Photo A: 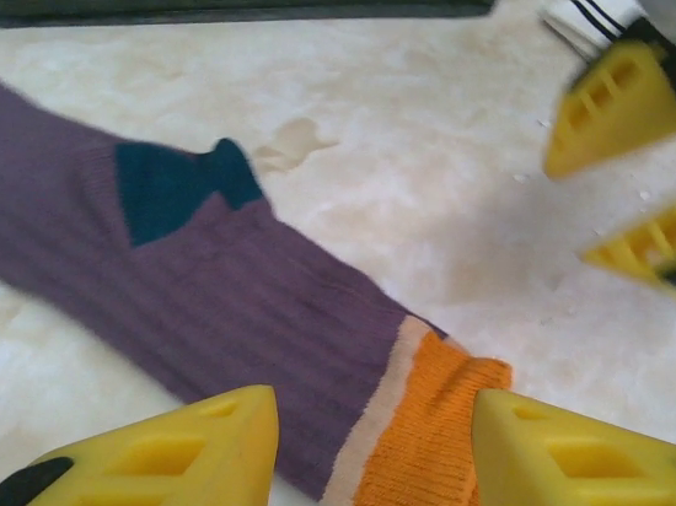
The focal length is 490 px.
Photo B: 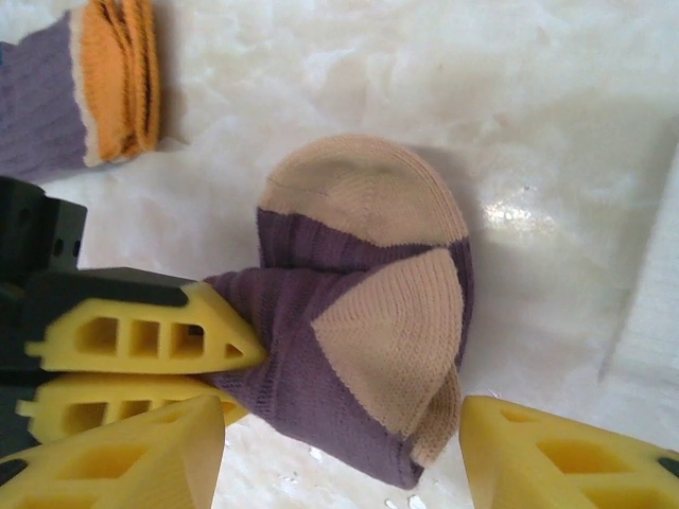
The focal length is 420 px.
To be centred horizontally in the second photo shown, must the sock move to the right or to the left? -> right
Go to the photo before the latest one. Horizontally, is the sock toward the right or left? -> left
